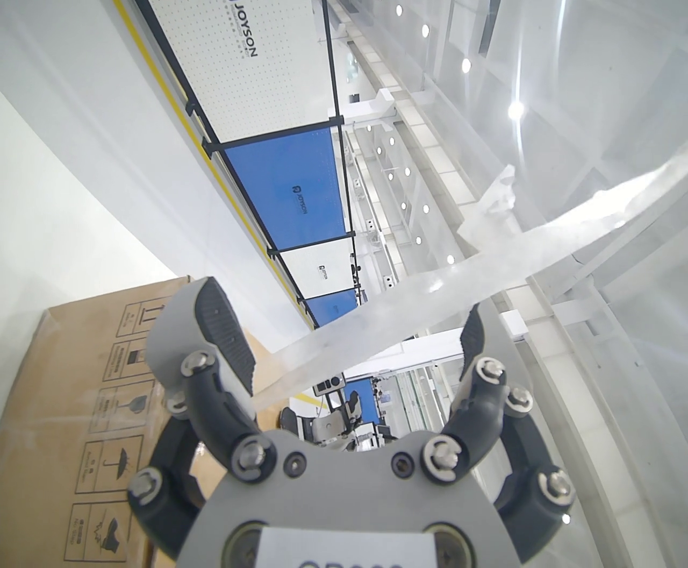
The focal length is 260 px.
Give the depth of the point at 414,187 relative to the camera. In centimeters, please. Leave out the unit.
761
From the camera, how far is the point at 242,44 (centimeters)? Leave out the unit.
159
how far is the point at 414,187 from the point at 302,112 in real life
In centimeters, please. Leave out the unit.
622
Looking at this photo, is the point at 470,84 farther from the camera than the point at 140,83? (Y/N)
Y
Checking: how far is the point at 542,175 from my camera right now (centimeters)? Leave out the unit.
463
